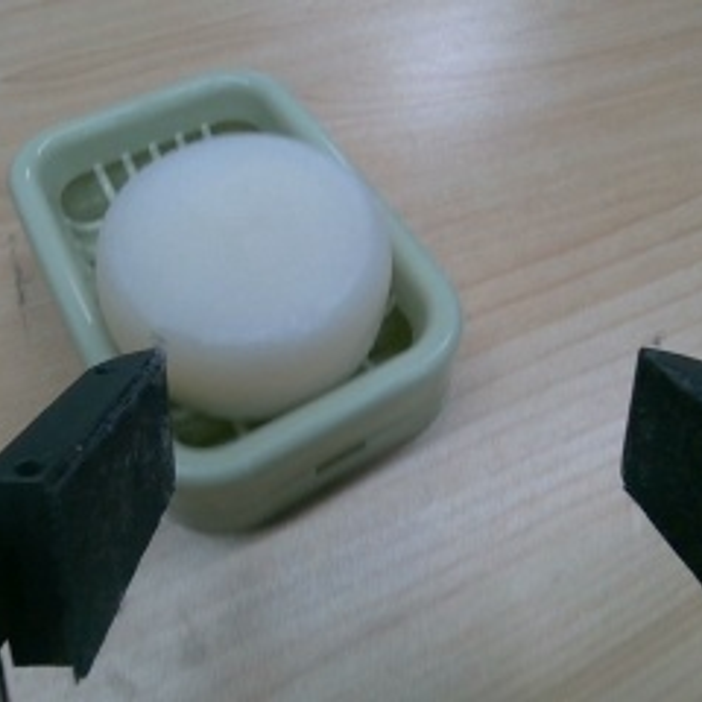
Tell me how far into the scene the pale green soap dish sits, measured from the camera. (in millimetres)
about 128 mm
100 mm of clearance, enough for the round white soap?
yes
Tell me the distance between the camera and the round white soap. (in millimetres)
about 138 mm
